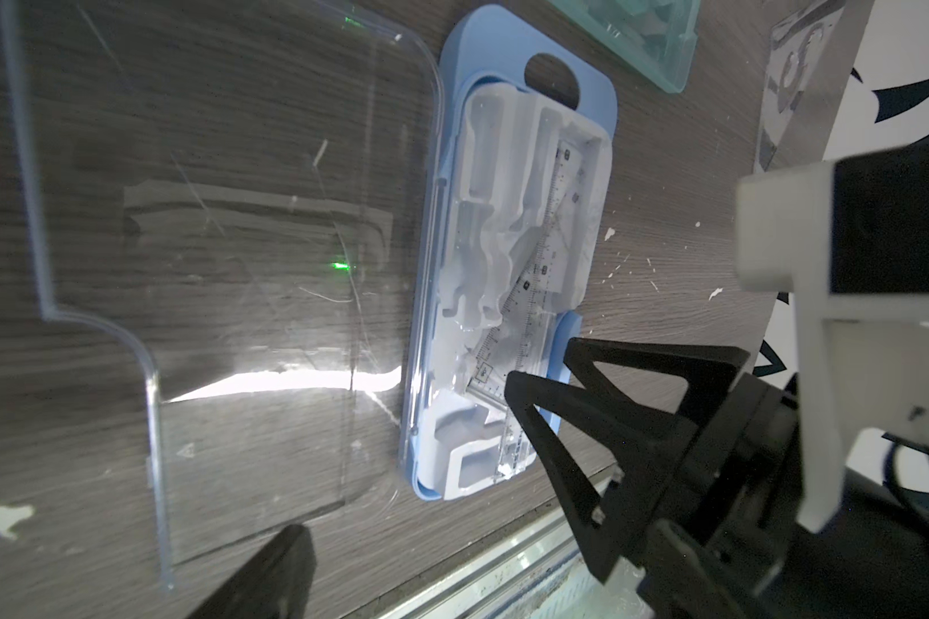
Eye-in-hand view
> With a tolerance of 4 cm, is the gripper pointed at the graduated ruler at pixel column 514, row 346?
Yes.
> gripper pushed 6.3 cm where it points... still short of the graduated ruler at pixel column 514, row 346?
Yes.
